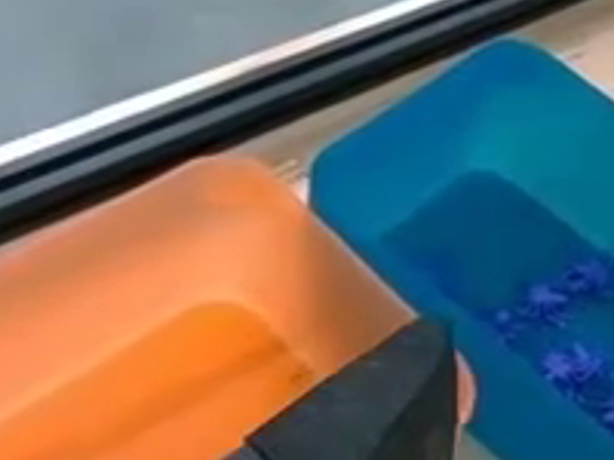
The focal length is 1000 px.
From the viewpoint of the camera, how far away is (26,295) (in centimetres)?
33.5

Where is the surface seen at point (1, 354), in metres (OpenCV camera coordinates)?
(-0.092, 0.039, 0.342)

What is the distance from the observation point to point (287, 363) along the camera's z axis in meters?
0.371

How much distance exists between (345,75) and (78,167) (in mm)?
121

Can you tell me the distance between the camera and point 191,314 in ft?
1.238

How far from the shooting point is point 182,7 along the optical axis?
1.793 m

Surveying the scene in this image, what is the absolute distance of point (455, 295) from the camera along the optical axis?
393 millimetres

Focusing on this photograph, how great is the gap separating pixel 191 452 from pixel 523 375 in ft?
0.376

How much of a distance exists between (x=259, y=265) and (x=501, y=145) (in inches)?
5.04

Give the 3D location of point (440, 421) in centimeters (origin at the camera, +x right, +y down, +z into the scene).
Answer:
(1.2, 1.8, 9.2)

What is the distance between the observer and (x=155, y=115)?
1.390ft

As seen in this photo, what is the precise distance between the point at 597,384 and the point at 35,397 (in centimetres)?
19.6

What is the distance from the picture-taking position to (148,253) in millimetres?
355

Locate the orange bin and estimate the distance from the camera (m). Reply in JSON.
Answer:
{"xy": [13, 403], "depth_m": 0.354}

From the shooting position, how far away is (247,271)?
1.209 feet
